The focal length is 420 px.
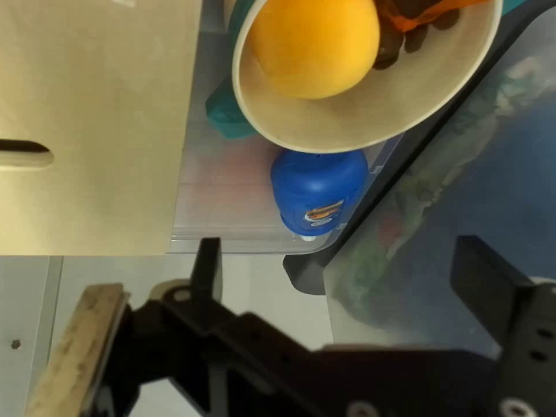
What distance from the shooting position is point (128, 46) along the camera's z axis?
0.119 m

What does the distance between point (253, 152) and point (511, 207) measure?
206mm

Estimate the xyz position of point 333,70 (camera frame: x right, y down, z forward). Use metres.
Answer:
(0.026, -0.066, 0.203)

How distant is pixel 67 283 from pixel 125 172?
3.674 ft

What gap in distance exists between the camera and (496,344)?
0.343 meters

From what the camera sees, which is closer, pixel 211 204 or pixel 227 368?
pixel 227 368

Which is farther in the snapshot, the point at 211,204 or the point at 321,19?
the point at 211,204

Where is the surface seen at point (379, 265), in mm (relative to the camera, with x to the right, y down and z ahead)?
(111, 63, 473)

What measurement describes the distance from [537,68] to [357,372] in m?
0.331

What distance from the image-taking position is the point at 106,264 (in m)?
1.172

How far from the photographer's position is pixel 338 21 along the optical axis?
189 mm

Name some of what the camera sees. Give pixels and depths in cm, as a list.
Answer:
- yellow plushie (318, 46): 19.5 cm
- white bowl (386, 119): 24.9 cm
- orange strip (406, 24): 22.4 cm

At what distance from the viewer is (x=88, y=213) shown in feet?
0.597

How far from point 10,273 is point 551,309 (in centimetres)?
127.7

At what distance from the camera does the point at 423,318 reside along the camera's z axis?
0.420 metres

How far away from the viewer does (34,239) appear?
0.193m

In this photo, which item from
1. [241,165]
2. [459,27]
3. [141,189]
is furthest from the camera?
[241,165]

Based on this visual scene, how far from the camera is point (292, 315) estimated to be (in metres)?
1.190
